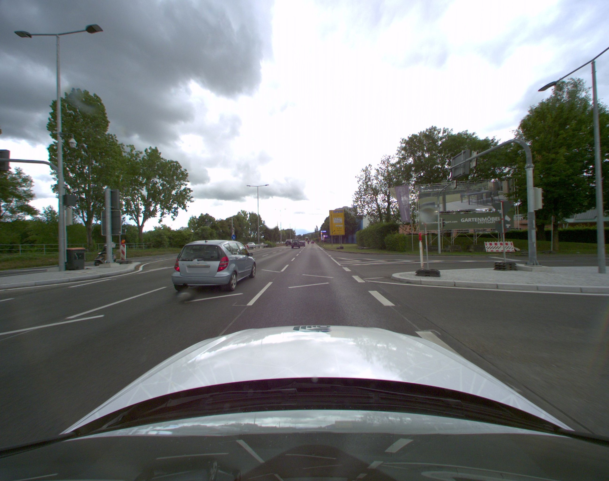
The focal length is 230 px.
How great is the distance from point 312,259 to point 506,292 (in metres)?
13.0

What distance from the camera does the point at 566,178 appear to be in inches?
742

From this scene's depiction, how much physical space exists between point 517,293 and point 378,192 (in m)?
34.6

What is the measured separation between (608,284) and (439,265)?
21.2 ft

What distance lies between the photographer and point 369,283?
8176 millimetres

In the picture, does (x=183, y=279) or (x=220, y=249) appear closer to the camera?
(x=183, y=279)

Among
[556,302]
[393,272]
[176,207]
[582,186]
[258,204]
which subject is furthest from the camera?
[176,207]

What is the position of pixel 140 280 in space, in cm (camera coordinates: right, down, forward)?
(-678, 164, 918)

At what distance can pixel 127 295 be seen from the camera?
6758 millimetres

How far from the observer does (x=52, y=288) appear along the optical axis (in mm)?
7879

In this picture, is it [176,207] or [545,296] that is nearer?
[545,296]

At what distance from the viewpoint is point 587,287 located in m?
6.62

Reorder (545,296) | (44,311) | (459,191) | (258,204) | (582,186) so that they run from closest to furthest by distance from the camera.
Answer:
(44,311) < (545,296) < (582,186) < (459,191) < (258,204)

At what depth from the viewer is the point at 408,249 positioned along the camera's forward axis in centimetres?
2292

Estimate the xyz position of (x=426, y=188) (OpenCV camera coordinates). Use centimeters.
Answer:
(1194, -505, 2318)

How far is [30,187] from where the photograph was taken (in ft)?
85.8

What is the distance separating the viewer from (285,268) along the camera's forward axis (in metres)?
12.7

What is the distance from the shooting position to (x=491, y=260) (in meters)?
15.2

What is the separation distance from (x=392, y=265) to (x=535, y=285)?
21.8 feet

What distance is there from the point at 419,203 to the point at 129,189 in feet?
152

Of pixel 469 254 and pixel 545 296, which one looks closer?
pixel 545 296

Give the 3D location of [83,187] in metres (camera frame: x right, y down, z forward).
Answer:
(-28.70, -6.55, 29.03)

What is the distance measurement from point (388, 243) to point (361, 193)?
19797 mm
